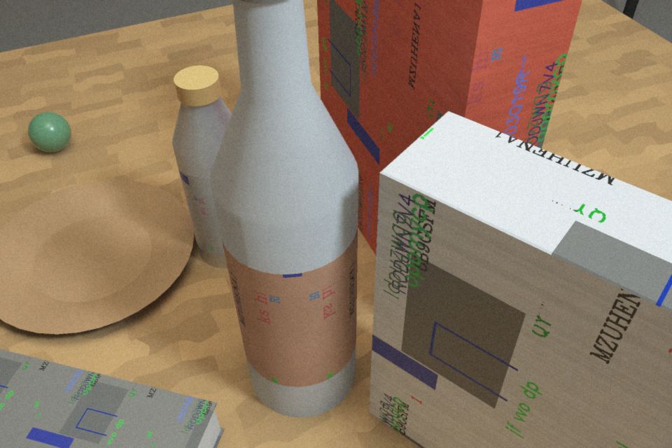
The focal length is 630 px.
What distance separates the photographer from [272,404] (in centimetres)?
42.7

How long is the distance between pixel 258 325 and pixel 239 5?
183 mm

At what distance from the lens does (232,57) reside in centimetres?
76.4

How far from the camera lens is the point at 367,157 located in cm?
48.0

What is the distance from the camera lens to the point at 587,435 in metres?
0.294

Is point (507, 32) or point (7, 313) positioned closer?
point (507, 32)

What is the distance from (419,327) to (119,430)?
0.653ft

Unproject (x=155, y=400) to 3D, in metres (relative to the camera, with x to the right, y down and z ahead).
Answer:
(-0.115, 0.112, 0.401)

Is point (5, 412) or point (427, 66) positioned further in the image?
point (5, 412)

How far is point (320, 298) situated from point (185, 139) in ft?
0.555

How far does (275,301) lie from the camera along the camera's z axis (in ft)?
1.113

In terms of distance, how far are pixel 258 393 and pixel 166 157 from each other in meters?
0.293

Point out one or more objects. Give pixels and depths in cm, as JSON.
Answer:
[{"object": "plate", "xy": [91, 255], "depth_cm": 53.2}]

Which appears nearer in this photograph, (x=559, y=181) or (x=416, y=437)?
(x=559, y=181)

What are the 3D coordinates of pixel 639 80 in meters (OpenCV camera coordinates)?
(0.344, -0.162, 0.714)

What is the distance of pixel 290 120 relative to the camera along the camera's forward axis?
0.280 meters

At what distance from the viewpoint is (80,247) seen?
53.9 cm

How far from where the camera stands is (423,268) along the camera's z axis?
0.982ft
